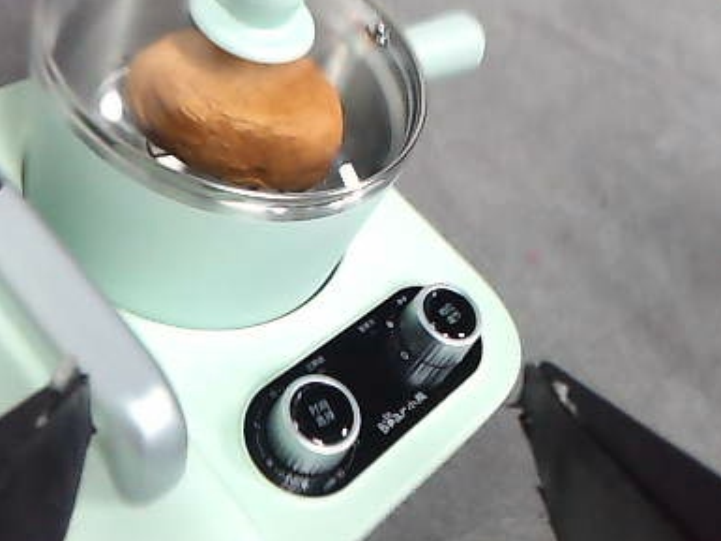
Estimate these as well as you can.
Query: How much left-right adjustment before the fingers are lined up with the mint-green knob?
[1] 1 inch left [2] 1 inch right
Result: [1] 1 inch left
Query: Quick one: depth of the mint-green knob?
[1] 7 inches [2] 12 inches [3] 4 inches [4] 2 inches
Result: [2] 12 inches
